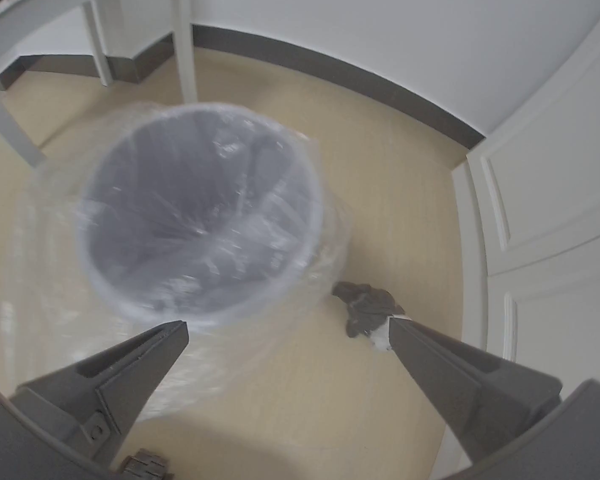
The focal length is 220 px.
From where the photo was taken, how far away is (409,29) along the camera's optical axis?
16.91 inches

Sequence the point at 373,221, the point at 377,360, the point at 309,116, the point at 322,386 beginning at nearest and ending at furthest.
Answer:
the point at 322,386 < the point at 377,360 < the point at 373,221 < the point at 309,116

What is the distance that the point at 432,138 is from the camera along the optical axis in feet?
2.317

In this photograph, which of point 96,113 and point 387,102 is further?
point 387,102

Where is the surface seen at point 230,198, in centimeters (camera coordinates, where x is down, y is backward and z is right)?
(-5.7, -28.9, -9.5)

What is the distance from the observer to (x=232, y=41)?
0.549 meters

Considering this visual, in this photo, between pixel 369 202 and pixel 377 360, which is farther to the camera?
pixel 369 202

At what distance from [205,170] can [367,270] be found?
0.372m

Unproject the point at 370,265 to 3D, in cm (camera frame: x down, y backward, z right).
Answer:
(5.7, -47.0, 15.5)

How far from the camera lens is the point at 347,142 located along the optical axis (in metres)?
0.574

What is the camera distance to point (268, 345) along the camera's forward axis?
370 mm

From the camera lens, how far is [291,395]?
0.351 m

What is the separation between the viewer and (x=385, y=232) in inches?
20.02

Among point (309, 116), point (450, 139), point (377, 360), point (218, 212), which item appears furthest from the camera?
point (450, 139)

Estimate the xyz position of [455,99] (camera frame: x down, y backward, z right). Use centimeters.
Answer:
(-48.0, -59.1, 56.8)

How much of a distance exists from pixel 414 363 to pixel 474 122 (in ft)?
3.207

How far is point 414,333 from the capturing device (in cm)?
8.0

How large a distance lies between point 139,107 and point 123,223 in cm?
47.3

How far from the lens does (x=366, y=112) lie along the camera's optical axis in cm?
64.7

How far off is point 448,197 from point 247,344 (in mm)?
695

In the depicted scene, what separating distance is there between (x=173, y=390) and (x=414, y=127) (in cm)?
100.6

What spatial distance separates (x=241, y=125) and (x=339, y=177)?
1.149 ft

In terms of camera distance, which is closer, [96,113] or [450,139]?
[96,113]
